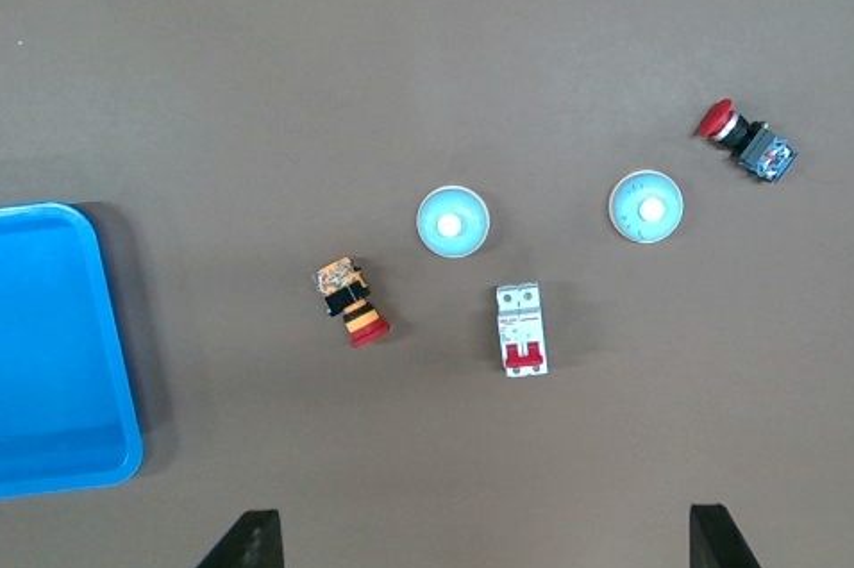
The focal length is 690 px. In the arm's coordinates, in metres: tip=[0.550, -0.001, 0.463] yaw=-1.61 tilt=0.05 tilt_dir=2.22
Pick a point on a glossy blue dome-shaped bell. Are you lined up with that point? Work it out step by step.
Glossy blue dome-shaped bell: pixel (645, 202)
Spot straight below the gripper: (534, 258)
Error right in the image ~ 0.095 m
Error up in the image ~ 0.051 m
Image right, in the arm's axes = (cos(yaw), sin(yaw)) = (cos(-1.61), sin(-1.61)) = (-0.039, -0.999)
Image up, in the arm's axes = (-sin(yaw), cos(yaw)) = (0.999, -0.039)
Move = error right * image right + error up * image up = 0.095 * (-0.039, -0.999) + 0.051 * (0.999, -0.039) = (0.047, -0.097) m
Target = tip + move = (0.550, -0.001) + (0.047, -0.097) = (0.597, -0.098) m
Length of the move = sqrt(0.047**2 + (-0.097)**2) = 0.108 m
Lined up (within 0.02 m)? 0.108 >= 0.02, so no
